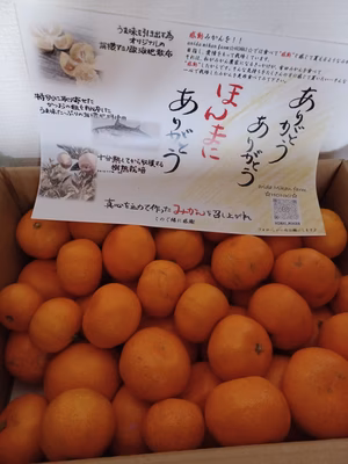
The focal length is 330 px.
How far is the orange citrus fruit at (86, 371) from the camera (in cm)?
32.8
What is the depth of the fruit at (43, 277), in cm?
36.8
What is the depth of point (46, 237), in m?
0.353
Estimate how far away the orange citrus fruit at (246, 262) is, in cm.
35.8
